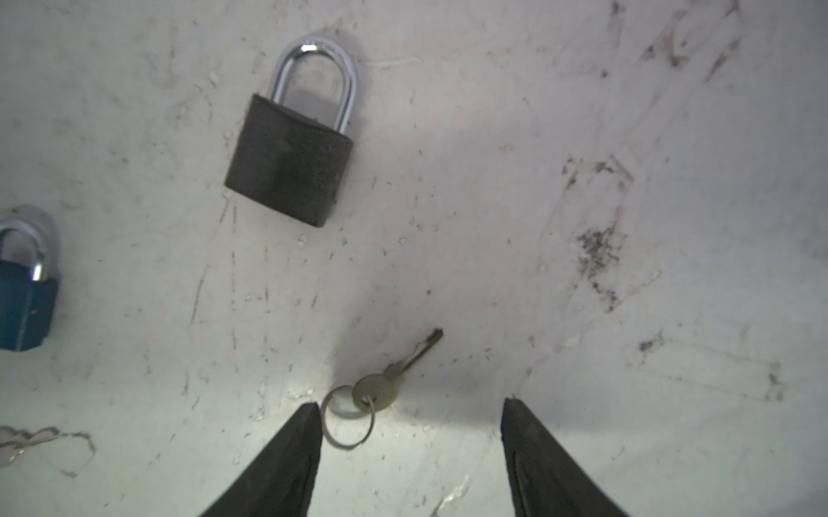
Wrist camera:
[request] Give the padlock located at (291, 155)'s location relative to the fingertip point as (x, y, z) in inches; axes follow the camera with x right, y down, z forward.
[reply] [-1.4, -3.0, -0.3]
[request] Estimate the position of the key with respect to the gripper's fingertips: three numbers x, y, z in inches, camera axes x right, y down, z forward.
[reply] [-0.4, -0.2, 0.5]
